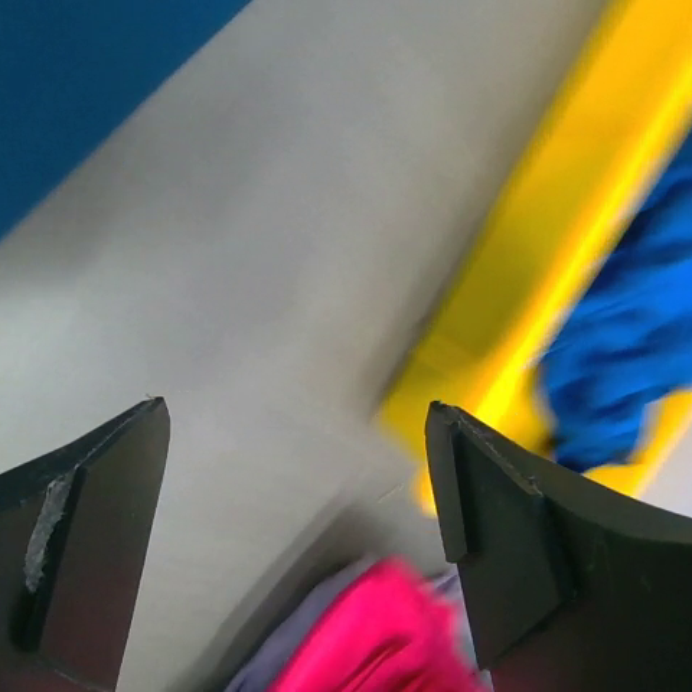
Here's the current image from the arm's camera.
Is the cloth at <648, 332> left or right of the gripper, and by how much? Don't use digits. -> Right by eight inches
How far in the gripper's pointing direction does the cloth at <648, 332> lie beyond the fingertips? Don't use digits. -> Five inches
